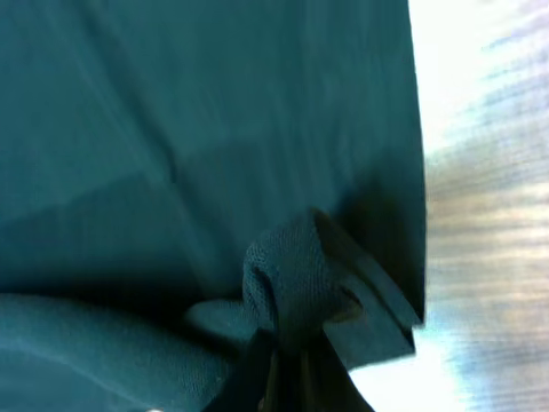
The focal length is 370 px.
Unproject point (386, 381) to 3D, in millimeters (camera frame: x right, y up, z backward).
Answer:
(56, -88, -183)

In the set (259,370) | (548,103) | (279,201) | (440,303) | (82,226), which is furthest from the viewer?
(82,226)

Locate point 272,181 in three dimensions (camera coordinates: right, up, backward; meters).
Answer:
(-0.001, 0.013, -0.191)

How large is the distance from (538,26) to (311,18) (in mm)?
91

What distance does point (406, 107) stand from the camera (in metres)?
0.162

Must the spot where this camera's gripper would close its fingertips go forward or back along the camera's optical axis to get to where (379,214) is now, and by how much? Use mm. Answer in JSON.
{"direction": "forward", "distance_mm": 77}

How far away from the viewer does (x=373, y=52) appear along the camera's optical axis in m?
0.160

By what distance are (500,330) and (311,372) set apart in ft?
0.453

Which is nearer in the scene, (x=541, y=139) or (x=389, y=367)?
(x=541, y=139)

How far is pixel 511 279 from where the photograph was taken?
0.158m

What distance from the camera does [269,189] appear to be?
19.3cm

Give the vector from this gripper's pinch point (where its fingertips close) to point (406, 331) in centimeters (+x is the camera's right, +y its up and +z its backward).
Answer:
(6.0, -2.6, -8.1)

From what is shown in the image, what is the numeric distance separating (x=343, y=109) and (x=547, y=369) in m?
0.147

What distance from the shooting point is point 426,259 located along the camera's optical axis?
0.552ft

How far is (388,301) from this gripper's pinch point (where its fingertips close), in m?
0.093

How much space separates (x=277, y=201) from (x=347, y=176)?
39 millimetres

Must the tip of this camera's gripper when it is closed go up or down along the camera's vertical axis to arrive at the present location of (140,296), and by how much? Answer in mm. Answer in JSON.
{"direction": "down", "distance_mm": 22}

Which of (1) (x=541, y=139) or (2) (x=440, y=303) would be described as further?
(2) (x=440, y=303)

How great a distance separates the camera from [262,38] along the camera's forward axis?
0.166 meters

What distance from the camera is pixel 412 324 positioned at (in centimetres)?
17.4

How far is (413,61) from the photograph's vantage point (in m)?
0.158

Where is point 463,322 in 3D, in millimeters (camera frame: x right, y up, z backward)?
(87, -53, -167)

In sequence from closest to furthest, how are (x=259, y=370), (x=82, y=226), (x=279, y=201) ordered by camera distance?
(x=259, y=370) → (x=279, y=201) → (x=82, y=226)

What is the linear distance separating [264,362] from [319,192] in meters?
0.122

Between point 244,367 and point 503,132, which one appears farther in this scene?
point 503,132

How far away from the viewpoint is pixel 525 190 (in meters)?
0.151

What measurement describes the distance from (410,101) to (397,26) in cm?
3.2
